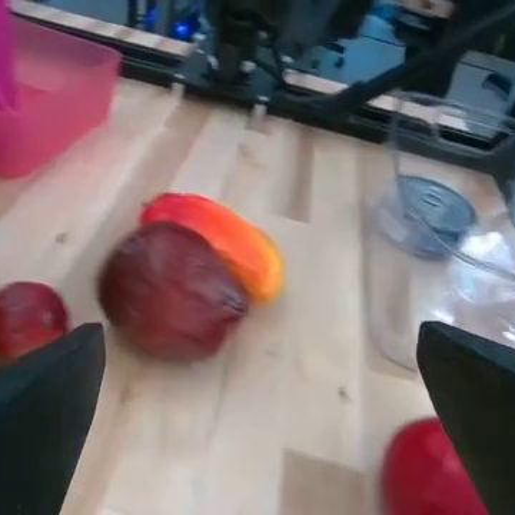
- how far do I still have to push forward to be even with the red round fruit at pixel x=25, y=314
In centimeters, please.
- Around 13.1 centimeters to go.
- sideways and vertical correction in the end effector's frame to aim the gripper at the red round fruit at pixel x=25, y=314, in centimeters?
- You'd move 12.1 centimeters left and 5.8 centimeters down.
